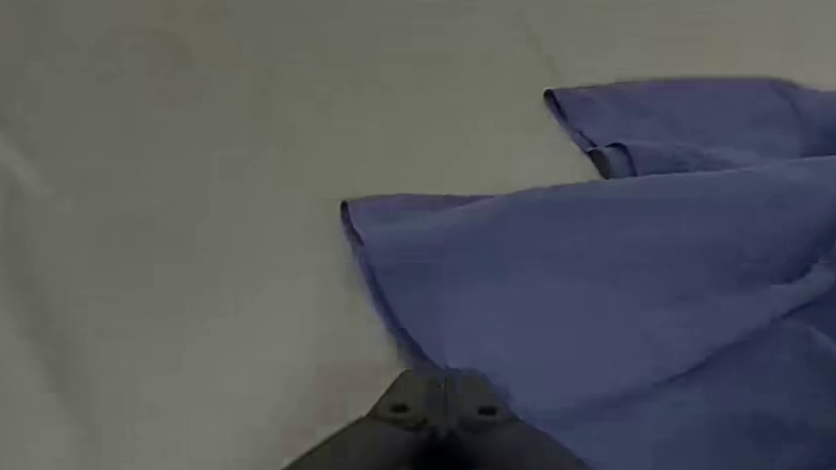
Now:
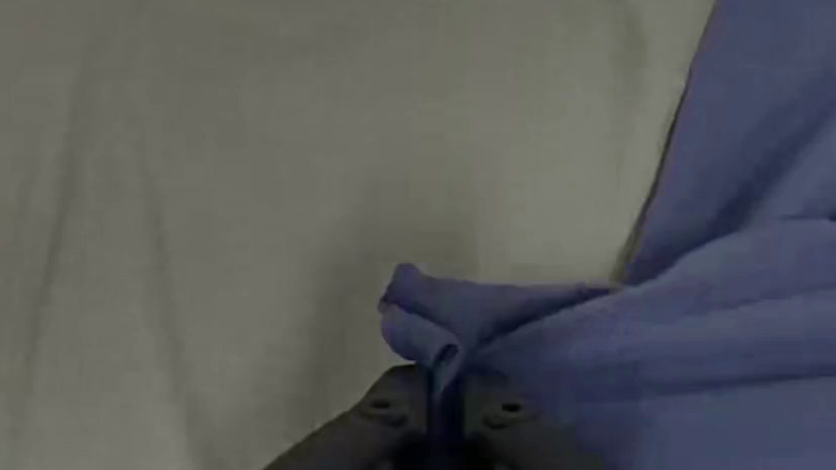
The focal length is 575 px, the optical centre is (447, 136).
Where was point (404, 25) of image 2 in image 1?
[221, 225]
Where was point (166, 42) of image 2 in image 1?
[20, 231]
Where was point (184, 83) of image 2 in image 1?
[28, 276]
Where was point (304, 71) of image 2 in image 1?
[127, 271]
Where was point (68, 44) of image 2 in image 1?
out of view
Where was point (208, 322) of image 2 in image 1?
out of view
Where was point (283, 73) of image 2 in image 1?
[109, 272]
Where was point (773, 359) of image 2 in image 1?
out of view
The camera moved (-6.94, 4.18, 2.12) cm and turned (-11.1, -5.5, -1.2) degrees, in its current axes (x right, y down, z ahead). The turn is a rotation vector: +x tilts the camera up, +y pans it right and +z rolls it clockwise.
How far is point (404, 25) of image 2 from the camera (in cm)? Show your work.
Same point in image 1: (221, 225)
Lens distortion: too large to triangulate
Estimated depth ≈ 27.6 cm
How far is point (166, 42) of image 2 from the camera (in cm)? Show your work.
Same point in image 1: (20, 231)
Lens distortion: too large to triangulate
Estimated depth ≈ 26.2 cm
